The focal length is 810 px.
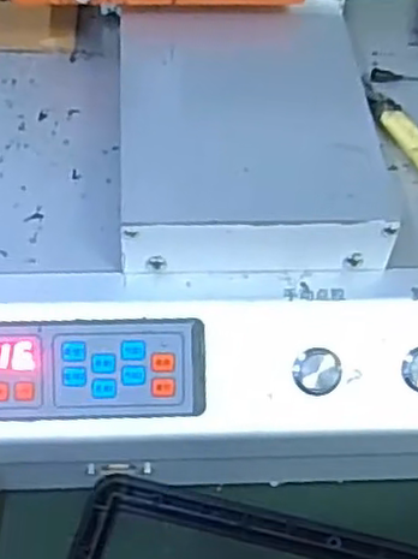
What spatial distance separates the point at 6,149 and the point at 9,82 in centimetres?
5.4

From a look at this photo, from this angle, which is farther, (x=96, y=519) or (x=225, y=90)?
(x=225, y=90)

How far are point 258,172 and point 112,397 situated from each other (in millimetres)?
120

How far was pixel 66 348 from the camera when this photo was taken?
351 millimetres

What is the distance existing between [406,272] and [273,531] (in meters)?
0.15

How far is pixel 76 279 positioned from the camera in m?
0.36

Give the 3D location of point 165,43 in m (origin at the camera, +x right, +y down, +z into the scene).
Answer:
(-0.023, -0.120, 0.427)

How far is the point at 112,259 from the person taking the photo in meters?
0.37

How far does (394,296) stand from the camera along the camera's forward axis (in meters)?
0.37

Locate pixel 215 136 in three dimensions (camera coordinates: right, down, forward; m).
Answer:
(0.003, -0.066, 0.383)

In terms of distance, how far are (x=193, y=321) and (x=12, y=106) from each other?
0.553 feet

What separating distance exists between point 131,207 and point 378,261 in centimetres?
11.4

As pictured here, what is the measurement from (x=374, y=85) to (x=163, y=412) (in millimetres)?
226

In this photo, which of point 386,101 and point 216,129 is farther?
point 386,101

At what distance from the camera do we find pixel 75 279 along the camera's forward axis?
14.25 inches

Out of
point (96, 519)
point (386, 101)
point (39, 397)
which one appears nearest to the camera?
point (96, 519)

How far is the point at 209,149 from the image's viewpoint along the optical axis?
0.38 meters

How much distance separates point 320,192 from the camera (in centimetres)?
36.3

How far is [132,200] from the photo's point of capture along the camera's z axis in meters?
0.35

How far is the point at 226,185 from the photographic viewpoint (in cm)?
36.5

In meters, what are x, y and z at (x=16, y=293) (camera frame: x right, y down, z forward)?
(-0.086, 0.007, 0.356)

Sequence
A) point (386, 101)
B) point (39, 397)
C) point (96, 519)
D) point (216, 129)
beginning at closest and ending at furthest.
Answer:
point (96, 519), point (39, 397), point (216, 129), point (386, 101)

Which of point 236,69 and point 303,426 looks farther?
point 236,69
